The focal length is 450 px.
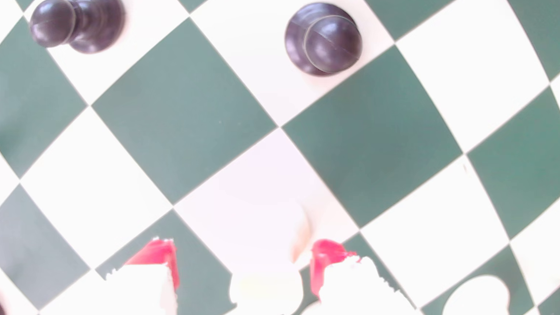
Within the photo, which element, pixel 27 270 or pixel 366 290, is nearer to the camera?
pixel 366 290

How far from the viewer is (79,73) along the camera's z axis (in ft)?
0.37

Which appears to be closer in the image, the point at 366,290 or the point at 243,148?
the point at 366,290

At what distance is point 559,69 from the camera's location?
0.11 meters

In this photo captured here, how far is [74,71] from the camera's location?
4.38 inches

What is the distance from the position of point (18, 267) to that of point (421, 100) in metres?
0.14

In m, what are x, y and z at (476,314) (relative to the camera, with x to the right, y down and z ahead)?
(0.063, 0.050, 0.122)

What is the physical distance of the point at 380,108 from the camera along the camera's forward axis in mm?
115

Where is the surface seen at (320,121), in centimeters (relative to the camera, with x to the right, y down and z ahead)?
(1.0, -0.9, 11.6)

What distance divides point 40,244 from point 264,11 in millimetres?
101

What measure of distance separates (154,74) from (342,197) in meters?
0.06

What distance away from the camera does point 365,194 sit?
122mm

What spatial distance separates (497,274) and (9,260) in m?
0.17

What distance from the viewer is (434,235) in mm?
126

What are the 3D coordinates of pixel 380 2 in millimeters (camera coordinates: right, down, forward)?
(26, -40, 107)

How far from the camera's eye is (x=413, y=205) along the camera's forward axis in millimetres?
123

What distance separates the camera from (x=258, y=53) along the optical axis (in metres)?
0.11

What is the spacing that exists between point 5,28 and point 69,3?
4.4 centimetres

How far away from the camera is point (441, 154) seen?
11.9cm

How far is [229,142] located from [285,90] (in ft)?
0.07
